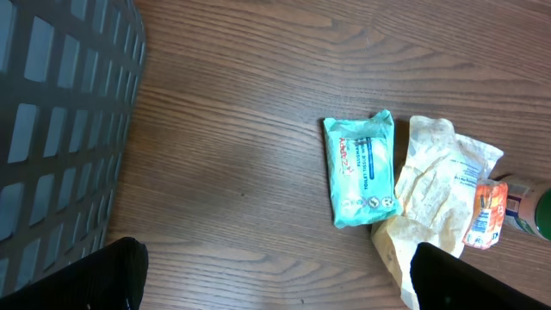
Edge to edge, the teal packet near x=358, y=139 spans 6.9 centimeters.
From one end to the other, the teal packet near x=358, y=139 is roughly 11.9 centimeters.
